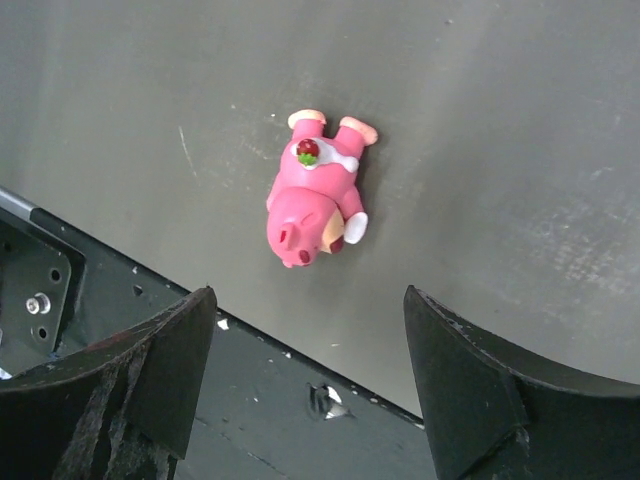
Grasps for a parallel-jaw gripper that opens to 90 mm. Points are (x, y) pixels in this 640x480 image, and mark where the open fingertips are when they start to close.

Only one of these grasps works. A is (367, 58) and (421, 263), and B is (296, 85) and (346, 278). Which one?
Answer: B

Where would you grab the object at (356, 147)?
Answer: [[252, 182], [395, 194]]

